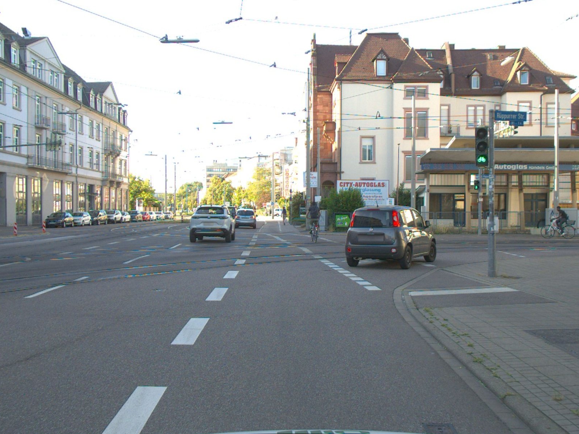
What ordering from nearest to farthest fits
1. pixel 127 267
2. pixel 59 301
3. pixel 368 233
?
1. pixel 59 301
2. pixel 368 233
3. pixel 127 267

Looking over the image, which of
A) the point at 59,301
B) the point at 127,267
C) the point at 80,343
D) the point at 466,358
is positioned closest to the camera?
the point at 466,358

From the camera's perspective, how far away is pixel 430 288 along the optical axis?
35.8 ft

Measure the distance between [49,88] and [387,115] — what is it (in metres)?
34.7

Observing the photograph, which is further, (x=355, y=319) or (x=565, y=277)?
(x=565, y=277)

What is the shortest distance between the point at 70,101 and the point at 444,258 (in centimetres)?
5742

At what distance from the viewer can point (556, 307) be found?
27.3ft

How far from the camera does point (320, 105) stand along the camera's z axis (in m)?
61.0

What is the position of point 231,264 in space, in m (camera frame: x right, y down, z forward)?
(-1.54, 1.22, 15.61)

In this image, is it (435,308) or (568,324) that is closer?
(568,324)

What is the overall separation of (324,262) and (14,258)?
9.76m

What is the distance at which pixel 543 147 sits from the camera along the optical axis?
3756cm

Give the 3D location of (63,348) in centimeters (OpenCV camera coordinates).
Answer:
(-241, 134, 627)

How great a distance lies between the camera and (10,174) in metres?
51.9

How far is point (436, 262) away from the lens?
1626cm

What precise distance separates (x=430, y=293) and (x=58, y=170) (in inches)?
2365

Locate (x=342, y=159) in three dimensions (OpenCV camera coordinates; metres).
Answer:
(5.02, -5.20, 55.58)

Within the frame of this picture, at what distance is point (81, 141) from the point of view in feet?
232

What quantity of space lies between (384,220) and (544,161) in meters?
26.6

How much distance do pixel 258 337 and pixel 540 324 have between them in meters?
3.46

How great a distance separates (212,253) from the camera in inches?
762

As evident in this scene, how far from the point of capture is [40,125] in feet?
193

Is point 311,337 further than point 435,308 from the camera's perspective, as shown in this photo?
No
